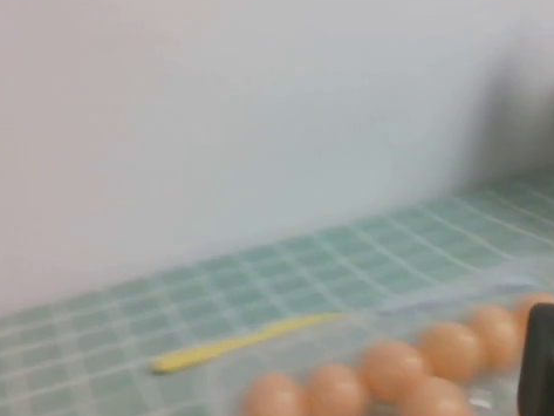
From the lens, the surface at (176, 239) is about 27 in away.
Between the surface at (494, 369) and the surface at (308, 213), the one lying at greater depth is the surface at (308, 213).
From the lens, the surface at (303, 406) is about 17 in away.
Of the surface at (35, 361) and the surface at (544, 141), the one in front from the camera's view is the surface at (35, 361).
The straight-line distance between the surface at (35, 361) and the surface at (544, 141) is 23 in.
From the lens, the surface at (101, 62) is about 24 in away.
